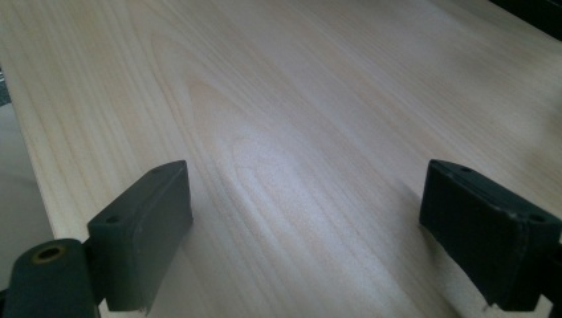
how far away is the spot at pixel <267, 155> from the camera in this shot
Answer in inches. 4.5 in
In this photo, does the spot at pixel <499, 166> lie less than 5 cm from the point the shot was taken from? Nope
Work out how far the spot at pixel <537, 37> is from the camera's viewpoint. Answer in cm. 14.4 cm
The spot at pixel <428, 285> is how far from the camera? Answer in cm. 9.1 cm
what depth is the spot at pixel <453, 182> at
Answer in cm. 7.5 cm
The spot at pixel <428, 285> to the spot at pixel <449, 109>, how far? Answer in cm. 7.5 cm
